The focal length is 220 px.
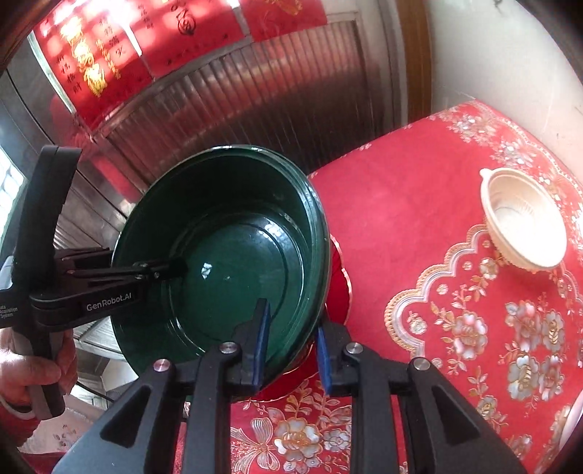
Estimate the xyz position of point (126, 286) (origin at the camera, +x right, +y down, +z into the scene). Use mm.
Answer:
(-100, 25, 110)

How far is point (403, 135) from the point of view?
1.037 feet

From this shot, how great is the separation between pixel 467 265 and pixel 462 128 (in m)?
0.30

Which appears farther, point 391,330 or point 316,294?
point 391,330

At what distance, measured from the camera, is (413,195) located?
0.26m

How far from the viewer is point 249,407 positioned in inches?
7.41

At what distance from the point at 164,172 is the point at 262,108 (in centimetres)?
25.3

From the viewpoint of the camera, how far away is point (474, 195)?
0.736ft

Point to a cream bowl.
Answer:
[524,226]

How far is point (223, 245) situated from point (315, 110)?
445mm

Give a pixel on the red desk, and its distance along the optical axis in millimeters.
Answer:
(419, 226), 233 millimeters

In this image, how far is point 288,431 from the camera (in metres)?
0.17

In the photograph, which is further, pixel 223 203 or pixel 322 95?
pixel 322 95

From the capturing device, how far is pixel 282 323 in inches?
5.96

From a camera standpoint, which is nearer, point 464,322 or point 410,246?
point 464,322

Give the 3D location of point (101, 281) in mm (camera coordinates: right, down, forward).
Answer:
(-116, 21, 102)

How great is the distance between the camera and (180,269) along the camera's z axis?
0.597ft

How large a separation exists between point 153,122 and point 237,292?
15.21 inches

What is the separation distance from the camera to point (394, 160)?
0.965 ft
